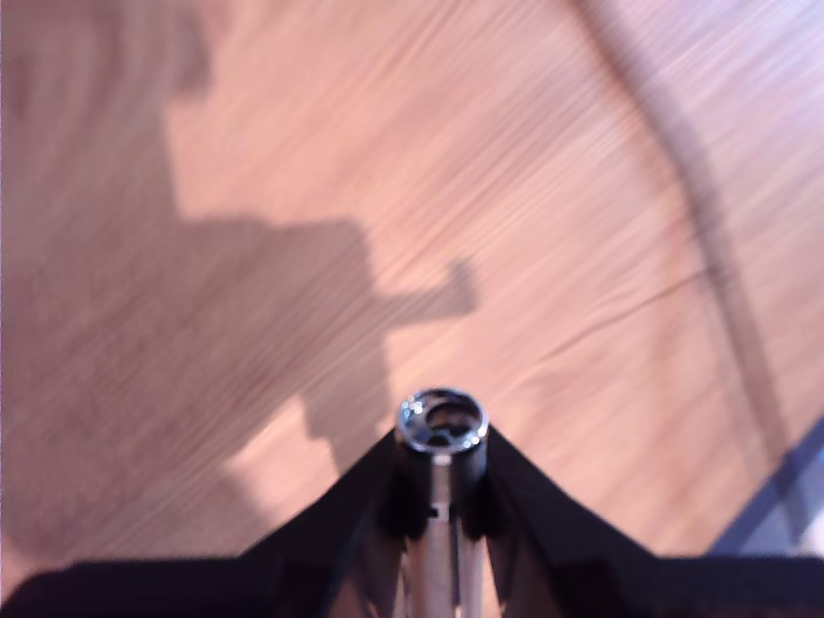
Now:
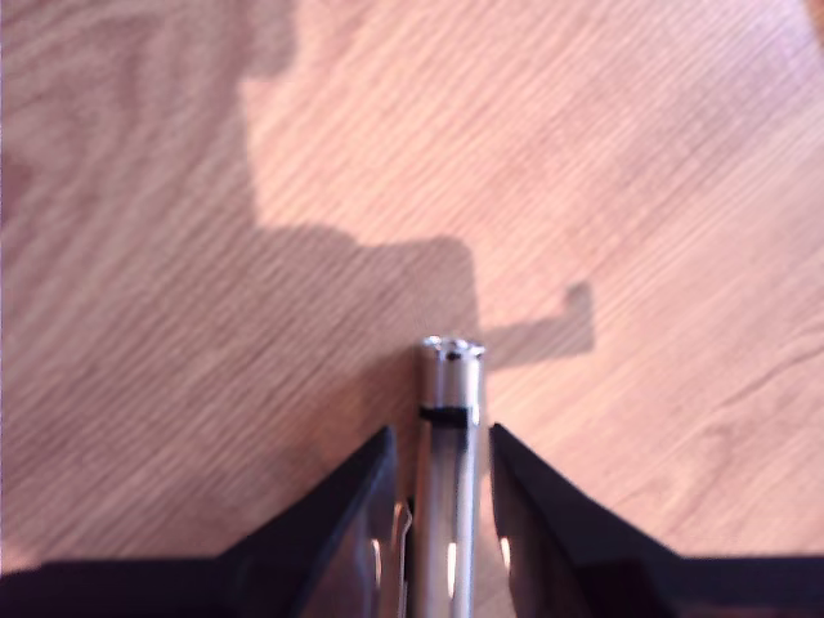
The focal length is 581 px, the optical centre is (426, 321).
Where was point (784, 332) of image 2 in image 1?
[590, 301]
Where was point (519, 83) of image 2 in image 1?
[357, 96]
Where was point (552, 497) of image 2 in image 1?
on the gripper
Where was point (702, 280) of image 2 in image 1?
[518, 257]
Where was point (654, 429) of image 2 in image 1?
[485, 378]
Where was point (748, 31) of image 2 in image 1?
[544, 63]
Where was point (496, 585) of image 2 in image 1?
hidden
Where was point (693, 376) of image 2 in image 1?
[515, 335]
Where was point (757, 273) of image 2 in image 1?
[564, 253]
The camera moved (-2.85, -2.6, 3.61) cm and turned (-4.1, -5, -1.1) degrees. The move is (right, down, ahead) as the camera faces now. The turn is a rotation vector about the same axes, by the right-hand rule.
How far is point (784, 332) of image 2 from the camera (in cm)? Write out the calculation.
In image 1: (590, 301)
Lens distortion: small
Without the rotation = (590, 301) rotated by (4.1, 5, 1.1) degrees = (648, 262)
Shift in x = 648 - 784 = -136 px
Pixels from centre = 648 - 426 = 222 px
Depth = (focal length × move right - pixels from centre × move ahead) / shift = (581 × (-2.85) - 222 × 3.61) / (-136) = (-1655.85 - 801.42) / (-136) = -2457.27 / (-136) = 18.1 cm
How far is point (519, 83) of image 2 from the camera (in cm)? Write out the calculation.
In image 1: (357, 96)
Lens distortion: small
Without the rotation = (357, 96) rotated by (4.1, 5, 1.1) degrees = (412, 47)
Shift in x = 412 - 519 = -107 px
Pixels from centre = 412 - 426 = -14 px
Depth = (focal length × move right - pixels from centre × move ahead) / shift = (581 × (-2.85) - (-14) × 3.61) / (-107) = (-1655.85 - (-50.54)) / (-107) = -1605.31 / (-107) = 15.0 cm
